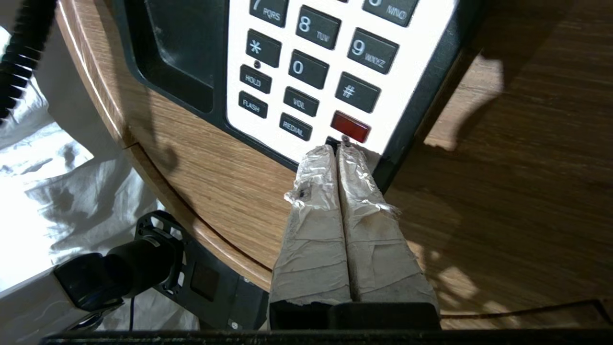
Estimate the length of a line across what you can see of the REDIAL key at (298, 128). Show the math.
Physical span ≈ 1.4 cm
Edges: (280, 119), (310, 134)
Span in the image = sqrt((310 - 280)^2 + (134 - 119)^2) = 34 px
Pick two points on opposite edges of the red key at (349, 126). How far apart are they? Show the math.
Physical span ≈ 1.4 cm
Edges: (333, 118), (367, 136)
Span in the image = sqrt((367 - 333)^2 + (136 - 118)^2) = 38 px
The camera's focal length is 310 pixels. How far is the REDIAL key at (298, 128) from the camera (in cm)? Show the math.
Depth = focal length * physical span / span in the image = 310 * 1.4 / 34 = 12.8 cm
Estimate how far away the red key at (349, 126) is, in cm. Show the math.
Depth = focal length * physical span / span in the image = 310 * 1.4 / 38 = 11.4 cm
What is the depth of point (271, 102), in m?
0.13
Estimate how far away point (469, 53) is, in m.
0.11
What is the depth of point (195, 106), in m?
0.15
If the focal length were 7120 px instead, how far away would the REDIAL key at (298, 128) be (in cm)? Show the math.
Depth = focal length * physical span / span in the image = 7120 * 1.4 / 34 = 293.2 cm
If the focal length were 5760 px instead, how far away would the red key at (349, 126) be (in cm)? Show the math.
Depth = focal length * physical span / span in the image = 5760 * 1.4 / 38 = 212.2 cm
